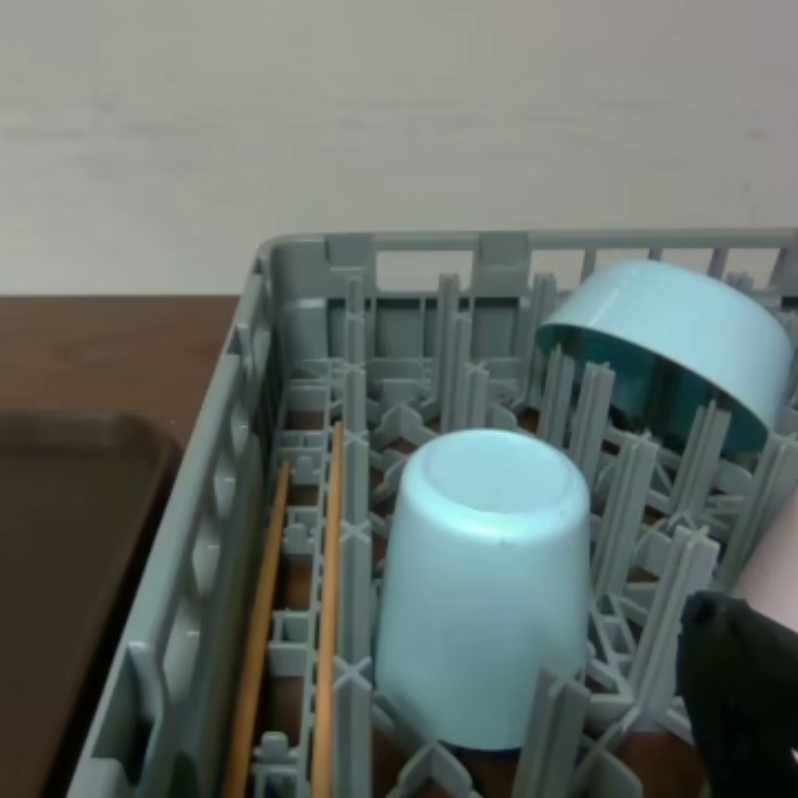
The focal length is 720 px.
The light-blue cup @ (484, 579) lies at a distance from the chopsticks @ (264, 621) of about 11.3 centimeters.
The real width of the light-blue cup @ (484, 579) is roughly 6.2 centimeters.
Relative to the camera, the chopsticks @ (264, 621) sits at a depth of 28.8 centimeters.
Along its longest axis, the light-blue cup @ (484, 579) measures 10.3 centimeters.
